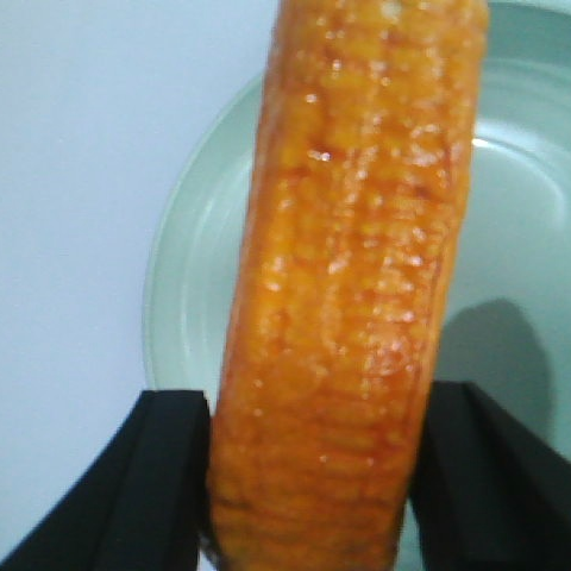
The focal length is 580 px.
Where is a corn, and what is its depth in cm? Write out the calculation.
Pixel: (351, 287)
Opposite edges: (241, 268), (445, 299)
Apparent size = √((445 - 241)² + (299 - 268)²) = 206 px
True size ≈ 3.3 cm
Distance = focal length × true size / apparent size = 580 × 3.3 / 206 = 9.3 cm
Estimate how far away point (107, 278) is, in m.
0.265
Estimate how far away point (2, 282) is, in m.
0.289
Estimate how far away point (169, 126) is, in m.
0.263
